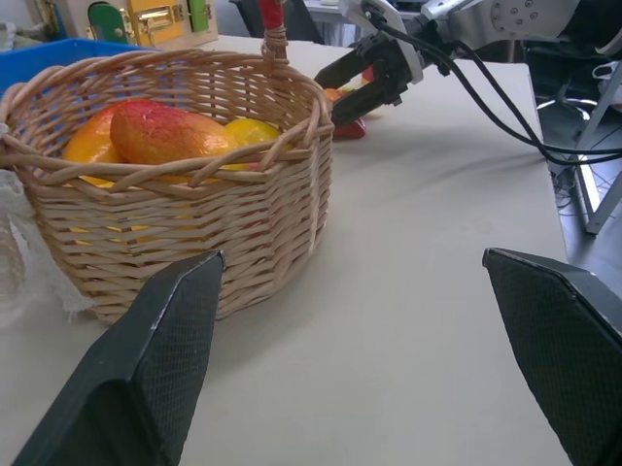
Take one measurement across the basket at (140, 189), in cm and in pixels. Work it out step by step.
Physical size ≈ 15.1 cm
Edge pixels: (32, 207), (330, 160)
Apparent size = √((330 − 32)² + (207 − 160)²) = 302 px
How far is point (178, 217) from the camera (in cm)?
17.0
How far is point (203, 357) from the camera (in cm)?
8.2
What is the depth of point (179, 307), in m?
0.071
